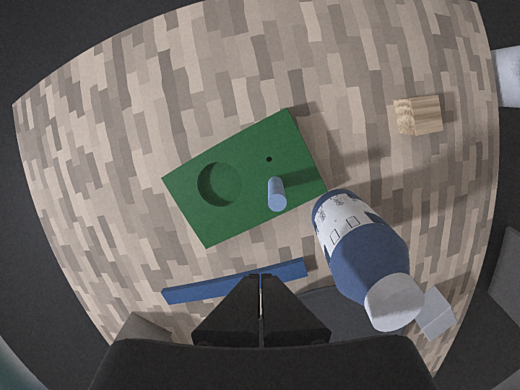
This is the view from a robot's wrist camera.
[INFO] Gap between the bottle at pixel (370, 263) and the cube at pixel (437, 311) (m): 0.151 m
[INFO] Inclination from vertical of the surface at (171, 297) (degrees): 90°
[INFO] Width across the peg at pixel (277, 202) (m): 0.012 m
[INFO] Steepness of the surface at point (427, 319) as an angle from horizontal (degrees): 89°
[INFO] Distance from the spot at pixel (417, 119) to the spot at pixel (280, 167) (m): 0.120 m
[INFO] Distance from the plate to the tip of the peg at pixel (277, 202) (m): 0.047 m
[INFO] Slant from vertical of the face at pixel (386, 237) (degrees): 26°
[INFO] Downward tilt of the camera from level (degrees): 72°
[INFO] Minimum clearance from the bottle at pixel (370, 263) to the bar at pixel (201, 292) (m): 0.028 m
